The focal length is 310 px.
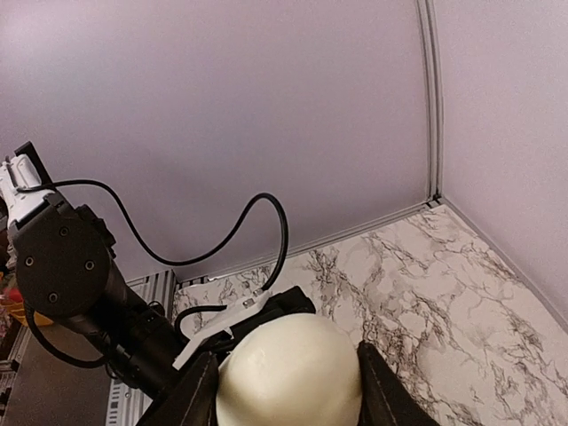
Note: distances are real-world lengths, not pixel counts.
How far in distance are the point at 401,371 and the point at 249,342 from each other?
43.7cm

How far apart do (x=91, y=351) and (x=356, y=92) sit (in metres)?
0.845

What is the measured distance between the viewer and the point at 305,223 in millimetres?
756

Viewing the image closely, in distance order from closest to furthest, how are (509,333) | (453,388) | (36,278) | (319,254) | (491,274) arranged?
(36,278), (453,388), (509,333), (491,274), (319,254)

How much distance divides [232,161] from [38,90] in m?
0.468

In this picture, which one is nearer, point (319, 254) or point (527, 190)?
point (527, 190)

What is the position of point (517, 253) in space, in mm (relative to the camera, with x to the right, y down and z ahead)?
(487, 86, 482)

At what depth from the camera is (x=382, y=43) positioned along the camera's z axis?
0.568 meters

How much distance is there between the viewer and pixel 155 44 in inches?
19.47

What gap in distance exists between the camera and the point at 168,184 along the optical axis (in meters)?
0.645

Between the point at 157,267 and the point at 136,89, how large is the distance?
0.454 m

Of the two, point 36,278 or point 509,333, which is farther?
point 509,333

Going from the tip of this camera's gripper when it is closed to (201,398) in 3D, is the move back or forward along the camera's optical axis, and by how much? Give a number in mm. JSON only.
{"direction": "back", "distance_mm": 19}

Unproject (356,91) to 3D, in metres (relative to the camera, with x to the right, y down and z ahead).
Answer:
(0.173, -0.258, 0.617)

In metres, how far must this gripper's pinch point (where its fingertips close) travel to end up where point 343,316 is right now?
0.473

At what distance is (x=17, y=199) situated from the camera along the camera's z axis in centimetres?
24.6

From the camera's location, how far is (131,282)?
29.91 inches

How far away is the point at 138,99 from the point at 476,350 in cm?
76.3

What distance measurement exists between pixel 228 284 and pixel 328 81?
0.495 metres

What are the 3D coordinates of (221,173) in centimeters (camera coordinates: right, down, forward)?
(-12.1, -8.1, 65.6)

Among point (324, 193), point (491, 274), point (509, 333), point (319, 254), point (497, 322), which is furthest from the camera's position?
point (324, 193)

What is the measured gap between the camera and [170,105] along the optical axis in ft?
1.844

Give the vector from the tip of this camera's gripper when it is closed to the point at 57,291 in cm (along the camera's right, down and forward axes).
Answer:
(-11.7, -0.9, 3.6)

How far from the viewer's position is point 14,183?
0.887 feet

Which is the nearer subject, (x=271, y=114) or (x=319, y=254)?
(x=271, y=114)

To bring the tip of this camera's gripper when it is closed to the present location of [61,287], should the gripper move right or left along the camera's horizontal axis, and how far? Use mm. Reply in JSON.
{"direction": "left", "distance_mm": 115}

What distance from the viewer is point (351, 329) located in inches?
19.68
